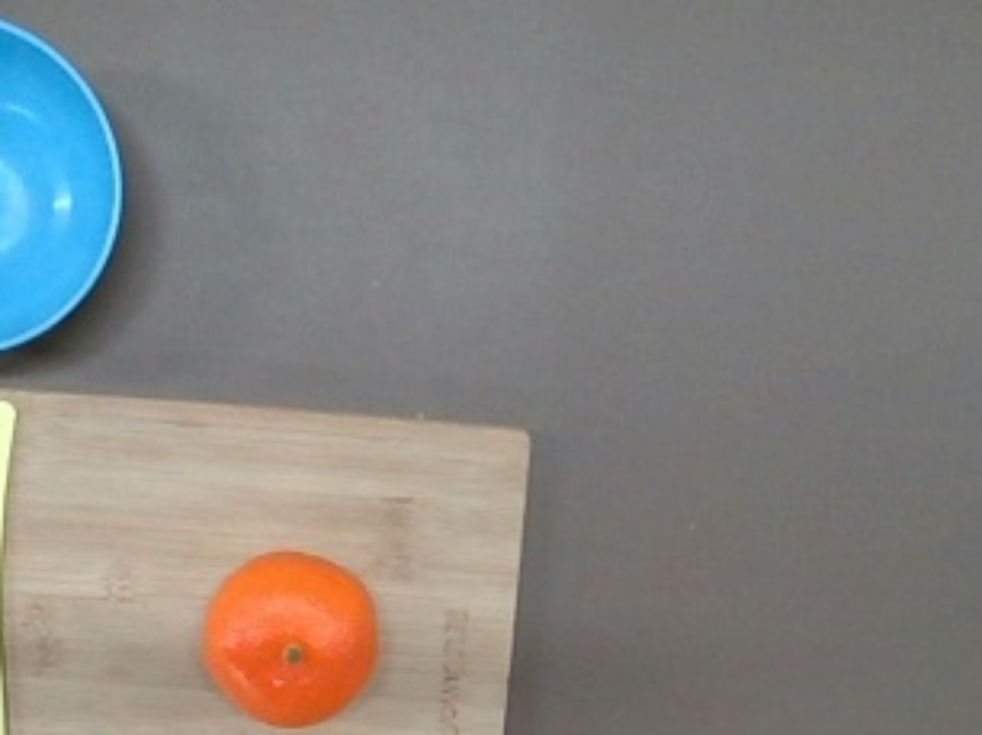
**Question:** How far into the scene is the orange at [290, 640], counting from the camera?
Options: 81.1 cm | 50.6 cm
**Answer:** 50.6 cm

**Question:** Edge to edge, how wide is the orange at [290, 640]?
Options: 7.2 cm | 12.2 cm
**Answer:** 7.2 cm

